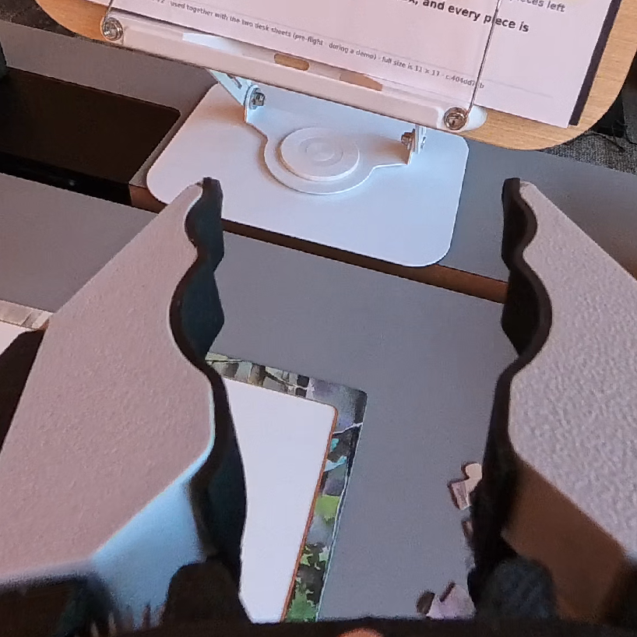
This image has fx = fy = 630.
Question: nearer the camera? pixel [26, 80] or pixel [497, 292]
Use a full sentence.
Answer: Of pixel [26, 80] and pixel [497, 292], the lower depth value goes to pixel [497, 292].

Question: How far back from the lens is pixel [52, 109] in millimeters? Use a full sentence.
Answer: Measured from the camera, pixel [52, 109] is 500 mm away.

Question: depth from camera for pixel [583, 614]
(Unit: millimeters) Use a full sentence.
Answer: Along the camera's viewing axis, pixel [583, 614] is 72 mm out.

